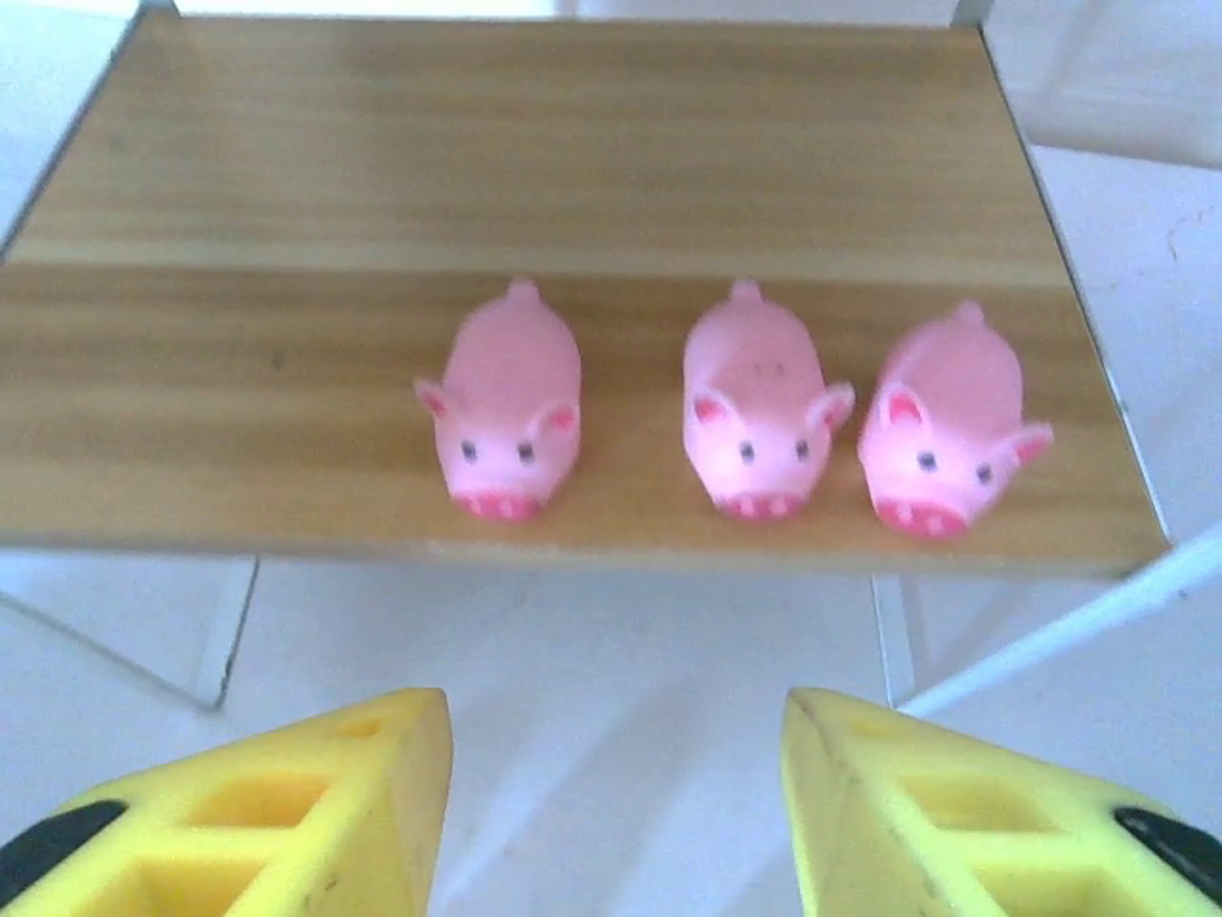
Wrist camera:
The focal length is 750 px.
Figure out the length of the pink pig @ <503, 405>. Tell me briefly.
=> around 4.4 cm
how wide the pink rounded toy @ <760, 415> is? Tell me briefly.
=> About 4.0 cm.
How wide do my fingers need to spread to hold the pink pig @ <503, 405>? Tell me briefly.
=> Roughly 3.1 cm.
